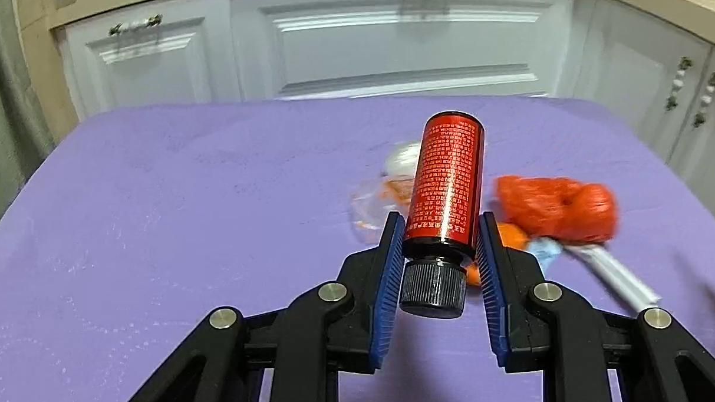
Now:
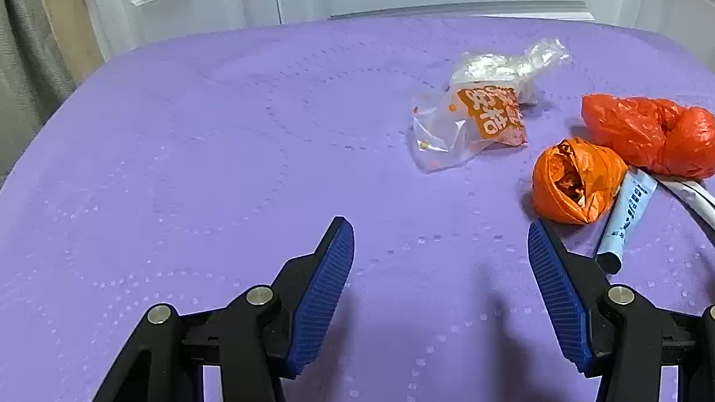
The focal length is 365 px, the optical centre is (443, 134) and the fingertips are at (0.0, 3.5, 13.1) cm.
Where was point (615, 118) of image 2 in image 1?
[519, 199]
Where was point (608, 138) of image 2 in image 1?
[513, 214]
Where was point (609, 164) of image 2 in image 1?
[512, 237]
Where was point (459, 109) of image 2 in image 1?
[388, 196]
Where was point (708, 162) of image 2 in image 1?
[605, 229]
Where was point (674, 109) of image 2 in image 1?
[573, 186]
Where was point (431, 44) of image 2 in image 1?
[374, 126]
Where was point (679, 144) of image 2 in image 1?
[576, 216]
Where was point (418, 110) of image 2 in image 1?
[356, 196]
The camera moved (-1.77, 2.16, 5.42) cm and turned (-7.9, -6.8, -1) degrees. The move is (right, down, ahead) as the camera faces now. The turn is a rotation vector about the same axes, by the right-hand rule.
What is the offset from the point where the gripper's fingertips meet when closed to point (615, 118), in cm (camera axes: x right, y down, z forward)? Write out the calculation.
In image 1: (519, 199)
Lens distortion: too large to triangulate
Estimated depth ≈ 20.3 cm
Right of the camera ≈ 10.4 cm
Down from the camera ≈ -1.0 cm
From the fingertips = (right, down, depth) - fingertips = (10.4, -1.0, 20.3) - (0.0, 3.5, 13.1) = (10.4, -4.5, 7.2) cm
If I closed now, would that point be between the fingertips? no
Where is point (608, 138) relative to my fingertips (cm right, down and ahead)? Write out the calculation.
In image 1: (513, 214)
Lens distortion: too large to triangulate
Estimated depth ≈ 20.7 cm
Right of the camera ≈ 10.1 cm
Down from the camera ≈ 0.2 cm
From the fingertips = (right, down, depth) - fingertips = (10.1, 0.2, 20.7) - (0.0, 3.5, 13.1) = (10.1, -3.3, 7.6) cm
If I closed now, would that point be between the fingertips? no
